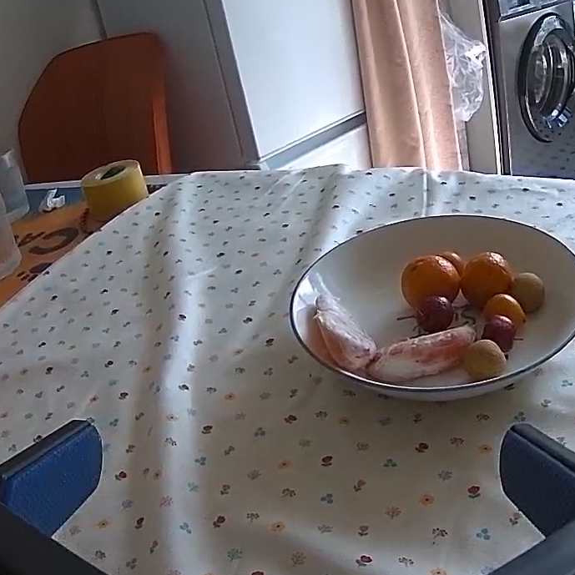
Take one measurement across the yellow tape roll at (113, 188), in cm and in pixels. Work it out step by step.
Actual size: about 8.2 cm
Edges: (85, 203), (143, 174)
Size in the image = sqrt((143 - 85)^2 + (203 - 174)^2) = 65 px
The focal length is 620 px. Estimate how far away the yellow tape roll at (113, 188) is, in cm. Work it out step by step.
Depth = focal length * actual size / size in the image = 620 * 8.2 / 65 = 78.2 cm
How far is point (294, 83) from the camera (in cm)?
127.3
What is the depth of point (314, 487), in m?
0.339
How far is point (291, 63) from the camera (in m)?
1.253
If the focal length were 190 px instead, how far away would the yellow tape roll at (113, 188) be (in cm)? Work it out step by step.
Depth = focal length * actual size / size in the image = 190 * 8.2 / 65 = 24.0 cm
